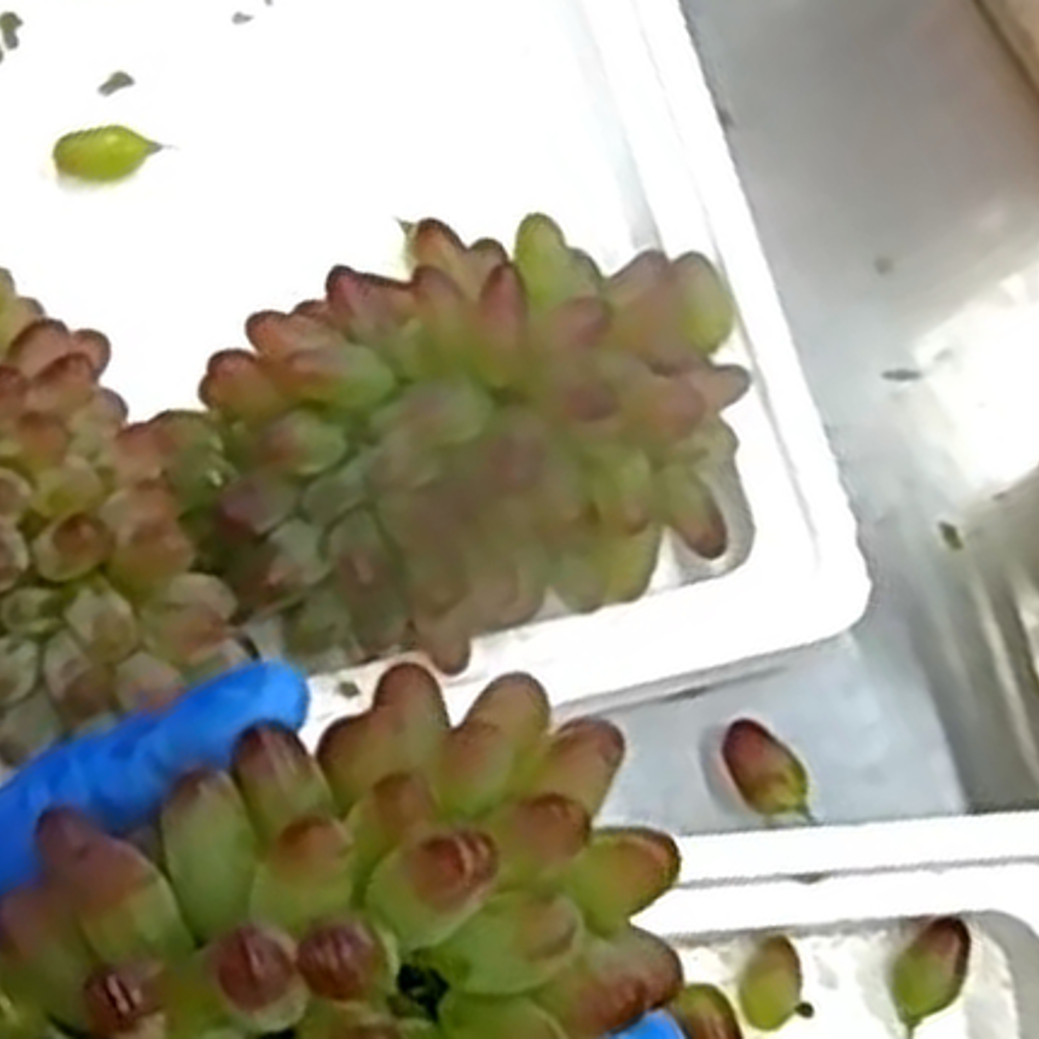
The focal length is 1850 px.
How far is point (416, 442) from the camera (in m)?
0.475
